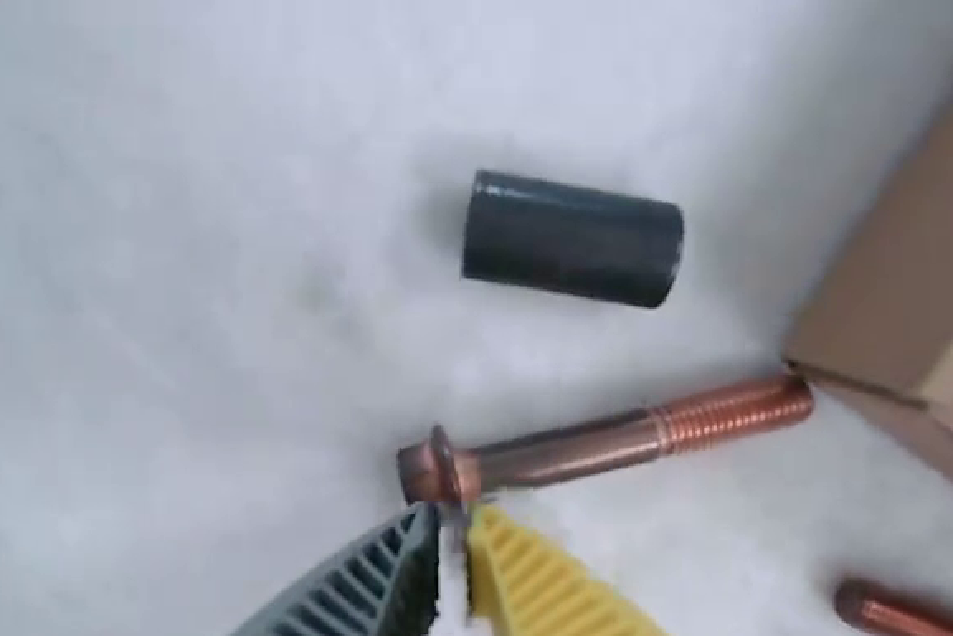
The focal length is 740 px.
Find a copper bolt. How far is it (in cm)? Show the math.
Position in the image: (606, 448)
Edges: (400, 472), (813, 407)
Size in the image = sqrt((813 - 400)**2 + (472 - 407)**2) = 418 px
Physical size ~ 7.6 cm
Distance from the camera = focal length * physical size / size in the image = 740 * 7.6 / 418 = 13.5 cm
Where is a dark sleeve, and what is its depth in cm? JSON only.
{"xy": [572, 238], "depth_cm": 11.7}
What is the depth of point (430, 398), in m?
0.14
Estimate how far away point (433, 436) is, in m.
0.14
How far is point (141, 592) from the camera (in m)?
0.14
